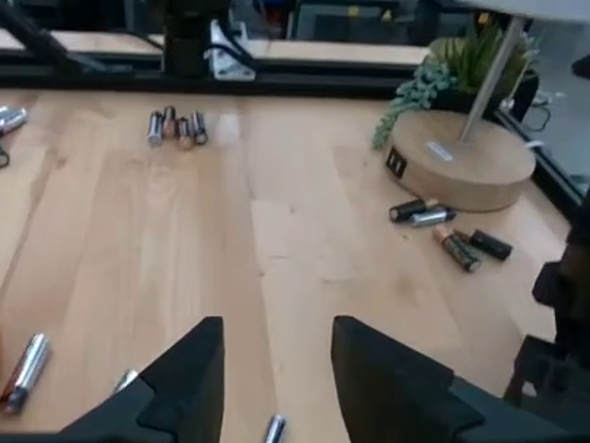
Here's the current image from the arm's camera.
(1) If the photo were rotated 180 degrees, would the silver battery at (32,360) be to the right or left of the dark battery at (488,244)?
Solution: Right.
(2) To separate the dark battery at (488,244) from the gripper, is it good advice to move the dark battery at (488,244) toward the camera image's right?
Solution: Yes.
